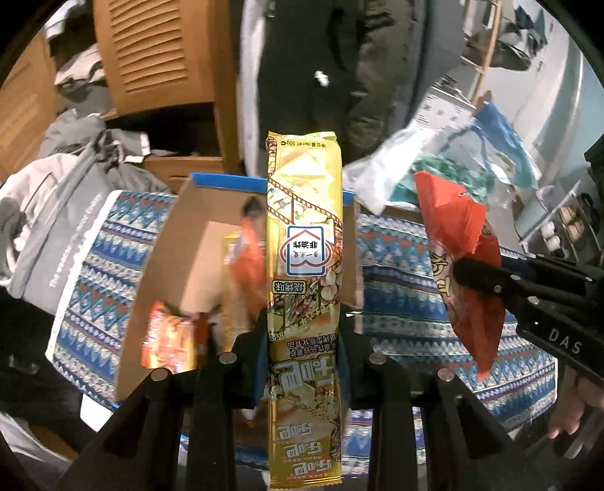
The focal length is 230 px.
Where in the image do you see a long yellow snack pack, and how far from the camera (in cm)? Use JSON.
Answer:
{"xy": [304, 226], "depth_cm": 10.7}

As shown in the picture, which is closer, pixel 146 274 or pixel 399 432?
pixel 399 432

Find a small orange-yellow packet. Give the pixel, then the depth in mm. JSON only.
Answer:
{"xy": [170, 335], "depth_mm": 194}

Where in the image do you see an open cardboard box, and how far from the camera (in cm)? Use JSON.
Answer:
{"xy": [165, 264], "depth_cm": 25.5}

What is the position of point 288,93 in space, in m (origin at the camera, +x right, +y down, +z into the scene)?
(-0.026, -0.347, 0.412)

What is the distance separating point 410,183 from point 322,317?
0.462 m

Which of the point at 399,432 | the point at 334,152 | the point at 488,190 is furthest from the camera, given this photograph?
the point at 488,190

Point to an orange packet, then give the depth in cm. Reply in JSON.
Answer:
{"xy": [247, 257], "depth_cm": 20.2}

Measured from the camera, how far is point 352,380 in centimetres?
7.0

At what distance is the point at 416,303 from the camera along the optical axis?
1.084 ft

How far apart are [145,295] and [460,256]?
0.975 feet

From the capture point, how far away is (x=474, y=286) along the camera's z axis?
122 mm

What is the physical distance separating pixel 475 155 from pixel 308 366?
601mm

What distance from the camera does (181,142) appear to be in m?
0.774

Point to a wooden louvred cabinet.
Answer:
[158, 52]

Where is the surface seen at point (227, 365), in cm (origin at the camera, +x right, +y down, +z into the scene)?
(-2.6, 4.0, 7.4)

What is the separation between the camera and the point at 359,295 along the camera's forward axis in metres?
0.217

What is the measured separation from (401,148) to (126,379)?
635 mm

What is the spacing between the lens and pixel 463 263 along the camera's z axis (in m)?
0.127

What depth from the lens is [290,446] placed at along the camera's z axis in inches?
3.41

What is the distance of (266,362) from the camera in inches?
3.61

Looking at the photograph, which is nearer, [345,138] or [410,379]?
[410,379]
